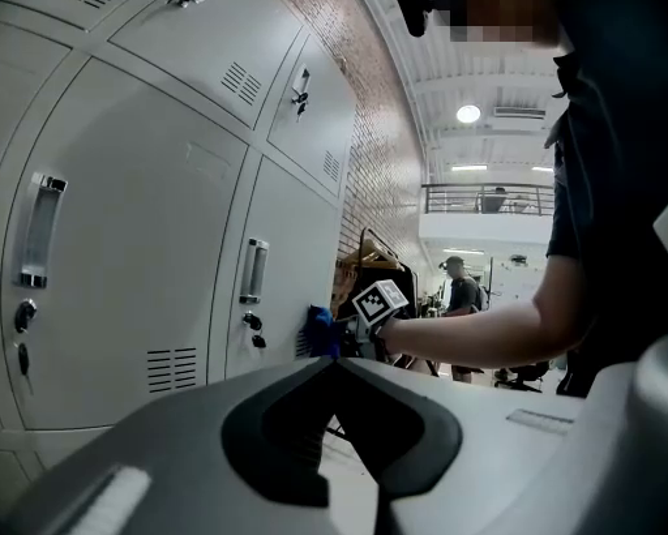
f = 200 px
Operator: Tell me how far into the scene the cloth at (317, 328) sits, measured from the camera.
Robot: 443 millimetres
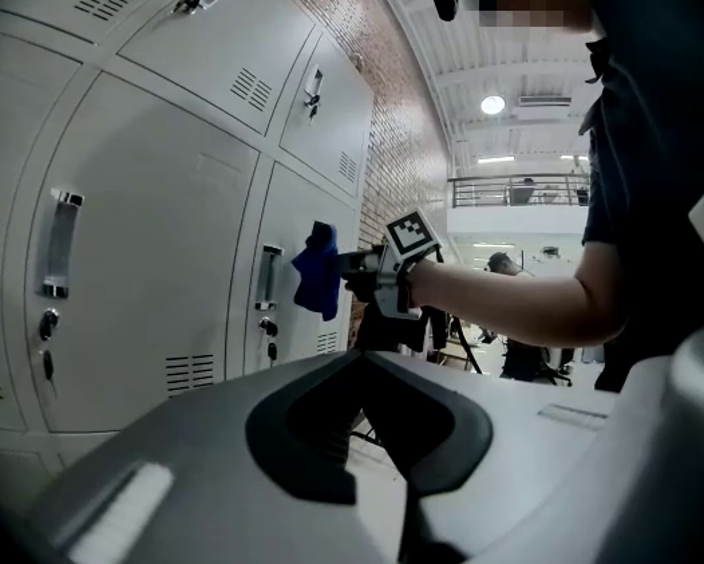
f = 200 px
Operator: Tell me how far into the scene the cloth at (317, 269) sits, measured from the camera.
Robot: 323 millimetres
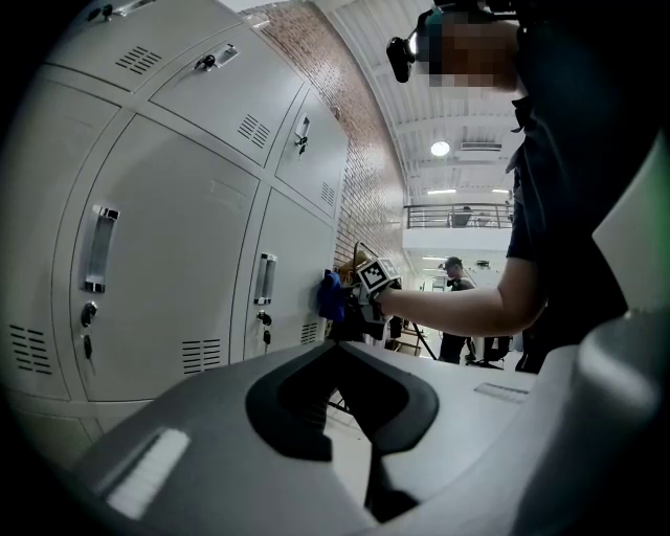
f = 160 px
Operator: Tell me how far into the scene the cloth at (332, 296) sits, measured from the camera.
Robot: 460 millimetres
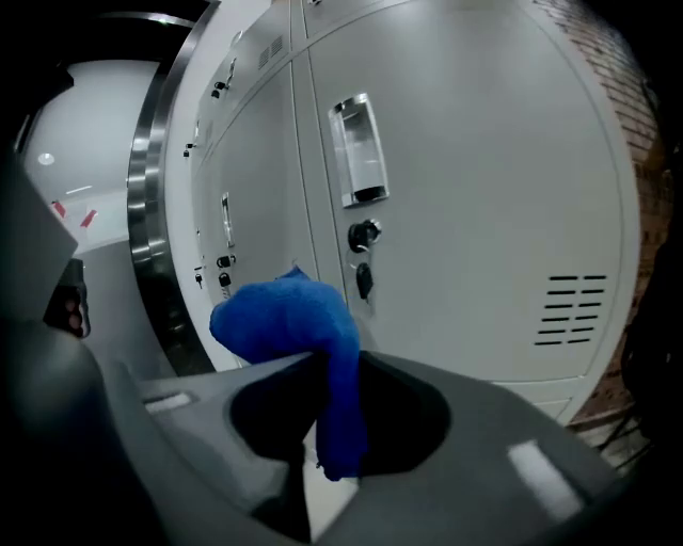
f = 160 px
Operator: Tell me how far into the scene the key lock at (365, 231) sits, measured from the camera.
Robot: 111 millimetres
